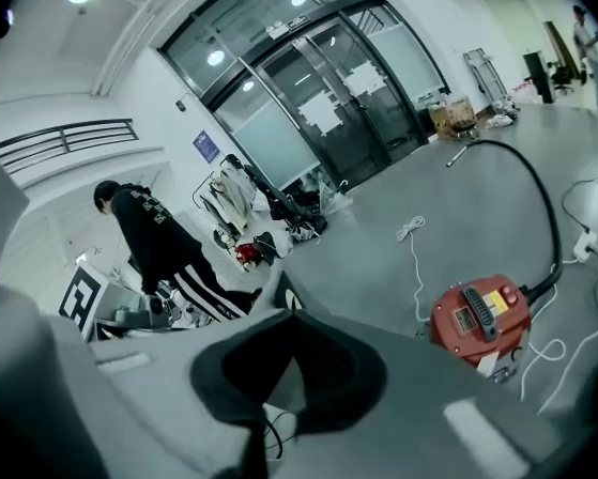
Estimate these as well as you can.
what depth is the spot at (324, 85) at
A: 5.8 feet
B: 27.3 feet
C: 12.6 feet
A

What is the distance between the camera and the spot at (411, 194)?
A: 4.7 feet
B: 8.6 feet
A

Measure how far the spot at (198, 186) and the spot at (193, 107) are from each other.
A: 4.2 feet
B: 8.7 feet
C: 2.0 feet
A

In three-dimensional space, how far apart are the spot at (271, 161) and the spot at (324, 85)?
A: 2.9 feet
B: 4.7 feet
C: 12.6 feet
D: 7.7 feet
B

